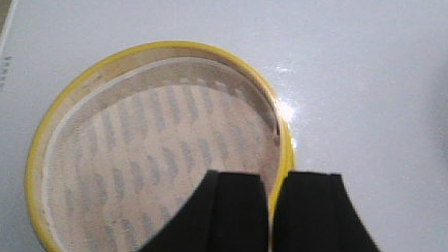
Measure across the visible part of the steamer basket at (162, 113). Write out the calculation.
True span: about 21.6 cm
Opposite edges: (27, 195), (277, 102)
Span in pixels = sqrt((277 - 27)^2 + (195 - 102)^2) = 267 px
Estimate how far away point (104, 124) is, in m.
0.48
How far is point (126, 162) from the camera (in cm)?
46.1
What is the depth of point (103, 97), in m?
0.49
